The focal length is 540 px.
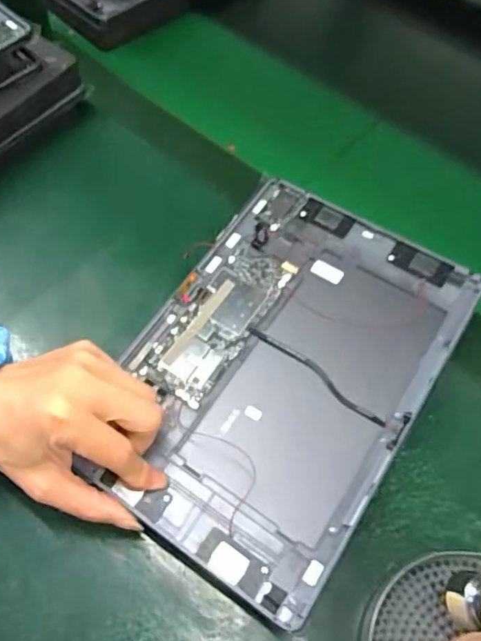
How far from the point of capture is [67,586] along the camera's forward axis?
0.30 metres

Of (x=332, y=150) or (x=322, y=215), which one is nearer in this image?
(x=322, y=215)

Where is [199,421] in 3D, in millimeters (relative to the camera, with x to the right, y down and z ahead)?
(-27, 62, 327)

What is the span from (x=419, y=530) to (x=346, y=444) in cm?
6.7

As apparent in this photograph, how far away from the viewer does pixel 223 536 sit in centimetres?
29.6

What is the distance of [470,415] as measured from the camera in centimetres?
37.1

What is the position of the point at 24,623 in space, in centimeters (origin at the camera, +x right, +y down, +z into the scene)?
(-12.3, 17.1, 28.8)

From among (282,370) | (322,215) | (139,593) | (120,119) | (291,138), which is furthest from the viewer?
(291,138)

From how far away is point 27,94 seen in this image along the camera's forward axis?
422 mm

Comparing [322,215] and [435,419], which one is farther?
[322,215]

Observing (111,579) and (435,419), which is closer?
(111,579)

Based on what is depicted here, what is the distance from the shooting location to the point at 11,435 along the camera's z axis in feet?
0.87

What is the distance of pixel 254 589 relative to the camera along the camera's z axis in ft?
0.93

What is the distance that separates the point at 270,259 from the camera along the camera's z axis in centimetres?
38.5

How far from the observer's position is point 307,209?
0.41m

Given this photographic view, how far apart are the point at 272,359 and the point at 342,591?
0.14 meters

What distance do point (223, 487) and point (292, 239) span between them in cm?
18.2

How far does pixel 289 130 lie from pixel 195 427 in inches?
12.60

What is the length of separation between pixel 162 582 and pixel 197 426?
0.09 meters

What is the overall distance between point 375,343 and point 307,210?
0.11 metres

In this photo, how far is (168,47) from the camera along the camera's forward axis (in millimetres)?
549

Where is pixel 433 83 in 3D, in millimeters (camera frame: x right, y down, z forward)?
(204, -258, 631)

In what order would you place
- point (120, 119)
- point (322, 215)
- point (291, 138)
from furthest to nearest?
point (291, 138)
point (120, 119)
point (322, 215)
